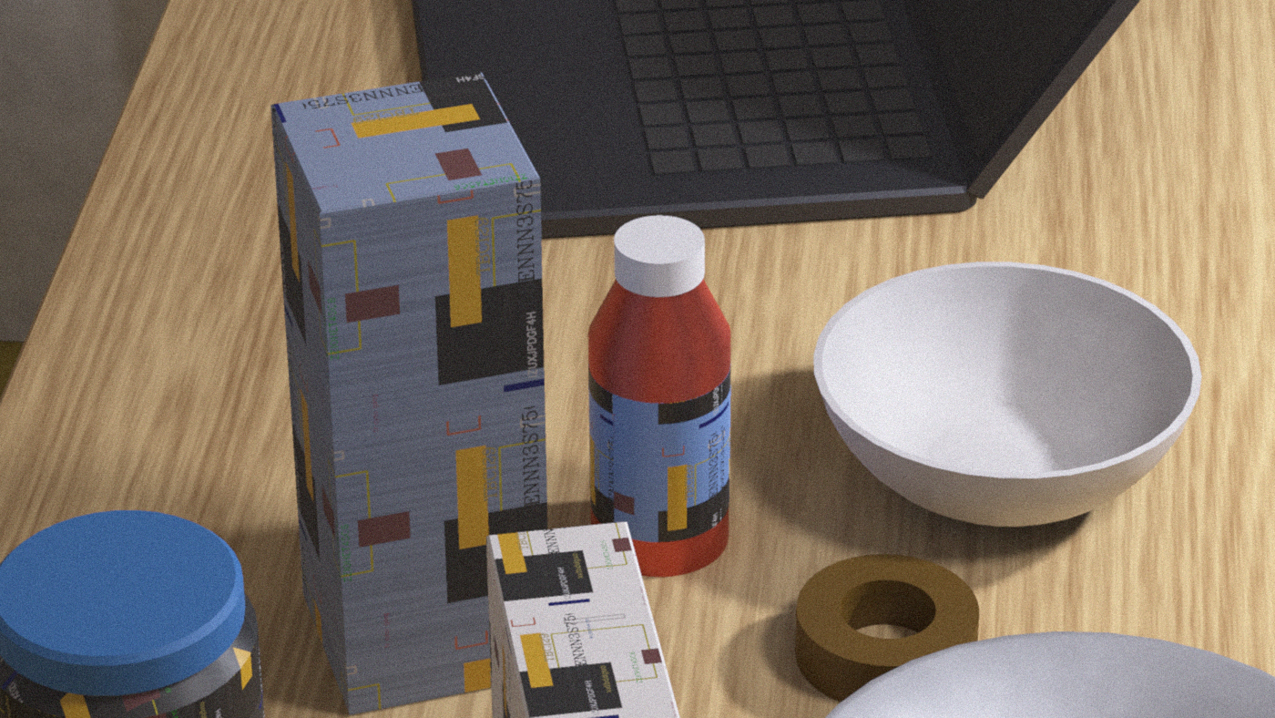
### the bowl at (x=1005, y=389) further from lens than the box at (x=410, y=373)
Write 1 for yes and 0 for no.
1

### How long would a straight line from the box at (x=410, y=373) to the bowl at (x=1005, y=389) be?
about 0.29 meters

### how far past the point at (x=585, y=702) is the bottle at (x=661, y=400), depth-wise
about 0.28 meters

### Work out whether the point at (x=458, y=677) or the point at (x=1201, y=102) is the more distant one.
the point at (x=1201, y=102)

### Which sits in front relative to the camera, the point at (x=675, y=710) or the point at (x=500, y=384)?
the point at (x=675, y=710)

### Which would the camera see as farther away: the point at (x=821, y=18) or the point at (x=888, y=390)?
the point at (x=821, y=18)

